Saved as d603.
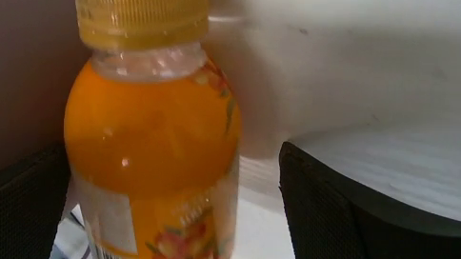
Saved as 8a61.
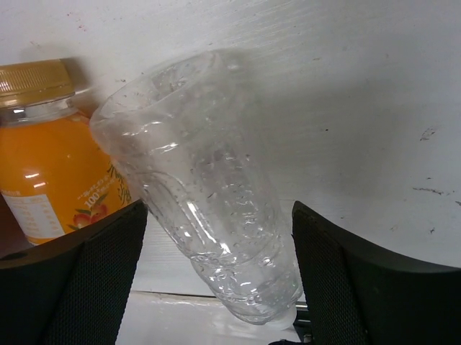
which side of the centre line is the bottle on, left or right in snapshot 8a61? left
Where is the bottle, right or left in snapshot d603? left
